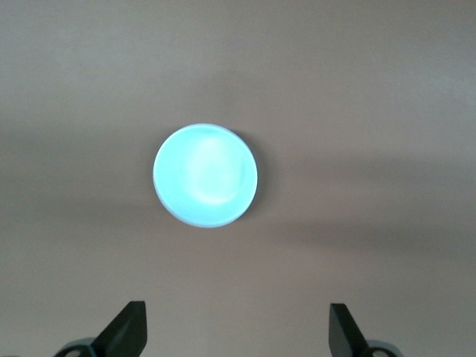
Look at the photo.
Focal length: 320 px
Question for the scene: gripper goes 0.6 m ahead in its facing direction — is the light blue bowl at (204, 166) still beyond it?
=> No
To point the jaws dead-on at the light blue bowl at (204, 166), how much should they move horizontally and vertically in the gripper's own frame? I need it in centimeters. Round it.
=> left by 6, up by 7
